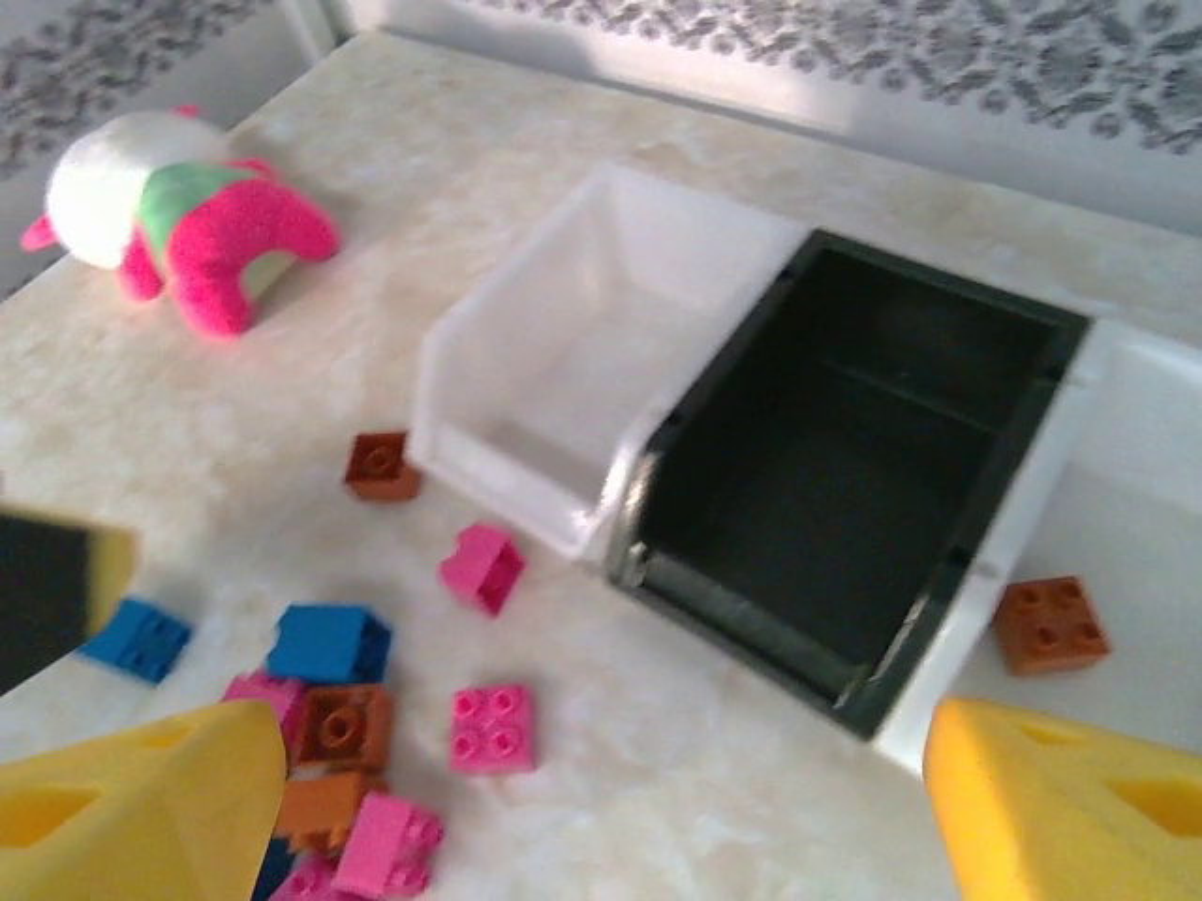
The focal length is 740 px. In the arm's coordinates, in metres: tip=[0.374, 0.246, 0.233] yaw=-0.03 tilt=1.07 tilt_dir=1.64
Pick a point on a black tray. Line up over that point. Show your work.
Black tray: at (864, 472)
Going straight down, the gripper lands at: (701, 892)
Offset right in the image ≈ 0.091 m
Offset up in the image ≈ 0.172 m
Image right, in the arm's axes = (cos(yaw), sin(yaw)) = (cos(-0.03), sin(-0.03)) = (1.000, -0.030)
Image up, in the arm's axes = (-sin(yaw), cos(yaw)) = (0.030, 1.000)
Move = offset right · image right + offset up · image up = 0.091 · (1.000, -0.030) + 0.172 · (0.030, 1.000) = (0.096, 0.169) m
Target = tip + move = (0.374, 0.246) + (0.096, 0.169) = (0.470, 0.415) m
Distance to move = √(0.096² + 0.169²) = 0.194 m
Already lined up (within 0.02 m)? 0.194 ≥ 0.02, so no
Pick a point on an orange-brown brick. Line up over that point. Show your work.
Orange-brown brick: at (1050, 626)
Going straight down, the gripper lands at: (701, 892)
Offset right in the image ≈ 0.140 m
Offset up in the image ≈ 0.082 m
Image right, in the arm's axes = (cos(yaw), sin(yaw)) = (cos(-0.03), sin(-0.03)) = (1.000, -0.030)
Image up, in the arm's axes = (-sin(yaw), cos(yaw)) = (0.030, 1.000)
Move = offset right · image right + offset up · image up = 0.140 · (1.000, -0.030) + 0.082 · (0.030, 1.000) = (0.142, 0.078) m
Target = tip + move = (0.374, 0.246) + (0.142, 0.078) = (0.516, 0.324) m
Distance to move = √(0.142² + 0.078²) = 0.162 m
Already lined up (within 0.02 m)? 0.162 ≥ 0.02, so no
